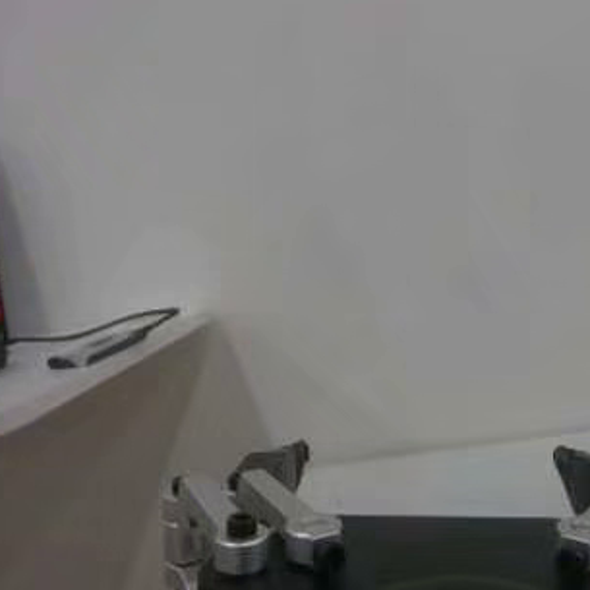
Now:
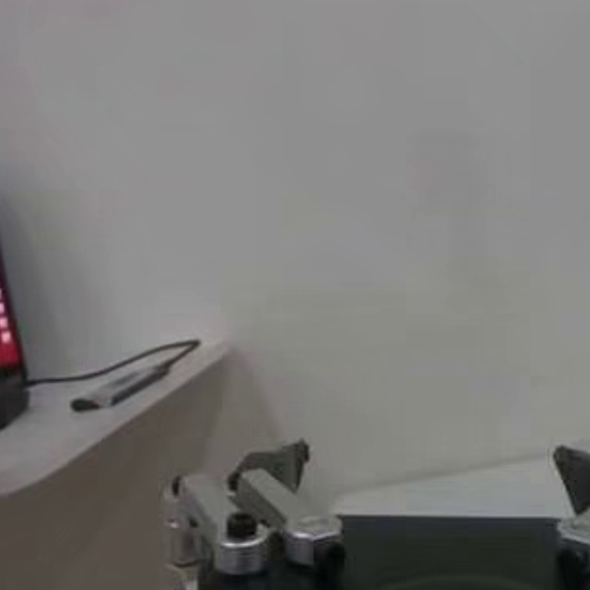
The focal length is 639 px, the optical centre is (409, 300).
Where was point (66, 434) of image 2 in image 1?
[42, 389]
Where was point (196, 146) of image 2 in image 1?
[185, 117]
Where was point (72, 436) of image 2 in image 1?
[48, 391]
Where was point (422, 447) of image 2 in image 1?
[392, 425]
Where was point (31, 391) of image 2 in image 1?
[11, 349]
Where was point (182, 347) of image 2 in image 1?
[161, 314]
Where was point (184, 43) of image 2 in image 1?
[178, 15]
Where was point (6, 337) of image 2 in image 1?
out of view
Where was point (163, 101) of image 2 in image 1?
[154, 71]
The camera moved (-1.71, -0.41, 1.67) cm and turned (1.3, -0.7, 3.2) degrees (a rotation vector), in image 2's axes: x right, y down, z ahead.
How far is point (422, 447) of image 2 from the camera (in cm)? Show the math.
Same point in image 1: (392, 425)
Lens distortion: small
Corrected for the turn = (392, 425) rotated by (-1.3, 0.7, -3.2) degrees = (407, 441)
Disparity in x = 407 − 422 = -15 px
Pixels from centre = 407 − 409 = -2 px
Depth = (focal length × move right − pixels from centre × move ahead) / disparity = (639 × (-1.71) − (-2) × 1.67) / (-15) = (-1092.69 − (-3.34)) / (-15) = -1089.35 / (-15) = 72.6 cm
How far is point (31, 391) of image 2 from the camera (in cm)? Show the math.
Same point in image 1: (11, 349)
Lens distortion: small
Corrected for the turn = (11, 349) rotated by (-1.3, 0.7, -3.2) degrees = (25, 385)
Disparity in x = 25 − 31 = -6 px, too small to triangulate
Depth by eye ≈ 66.1 cm
